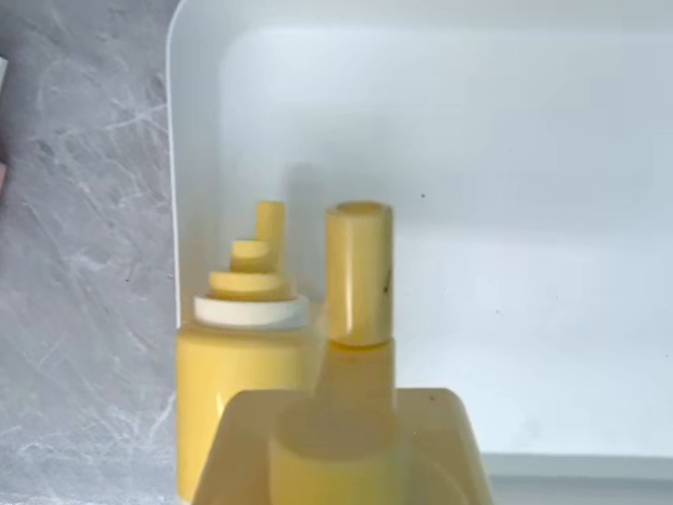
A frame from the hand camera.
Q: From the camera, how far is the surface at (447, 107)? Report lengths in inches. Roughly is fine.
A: The depth is 11 inches.
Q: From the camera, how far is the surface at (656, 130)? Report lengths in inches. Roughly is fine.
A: The depth is 10 inches.
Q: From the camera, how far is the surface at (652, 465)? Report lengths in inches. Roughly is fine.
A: The depth is 11 inches.
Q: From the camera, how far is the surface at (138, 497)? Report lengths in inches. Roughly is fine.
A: The depth is 11 inches.
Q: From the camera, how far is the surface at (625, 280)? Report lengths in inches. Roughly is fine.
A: The depth is 11 inches.
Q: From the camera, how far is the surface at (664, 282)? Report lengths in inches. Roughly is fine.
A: The depth is 10 inches.
